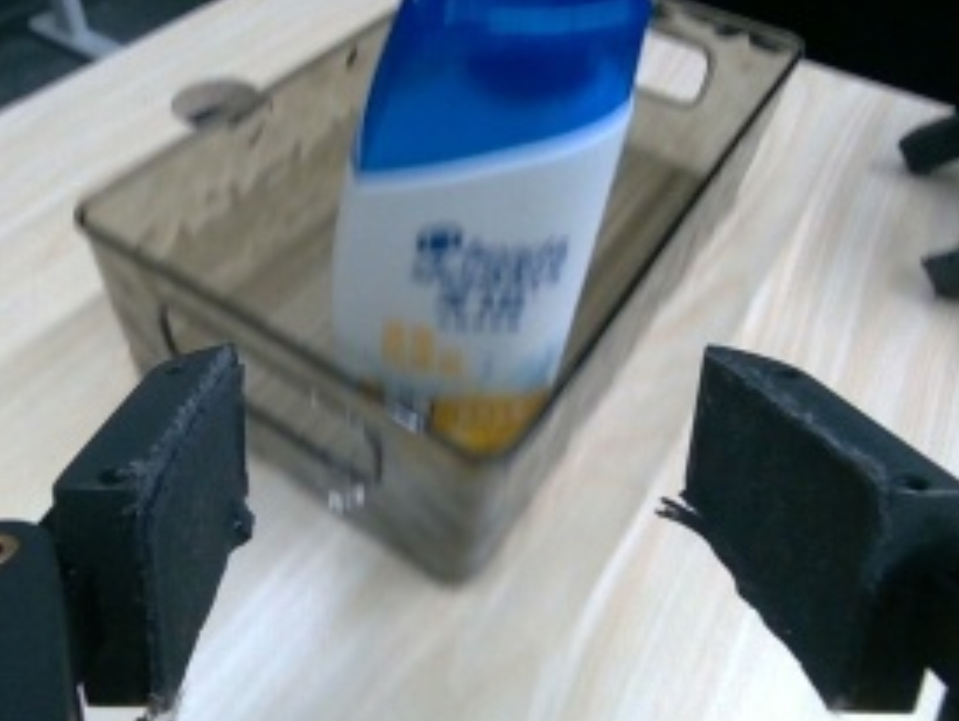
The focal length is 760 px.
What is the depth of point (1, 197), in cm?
35.5
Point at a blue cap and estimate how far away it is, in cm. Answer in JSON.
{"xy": [512, 61], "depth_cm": 13.2}
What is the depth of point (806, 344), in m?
0.314
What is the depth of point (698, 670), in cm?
22.5
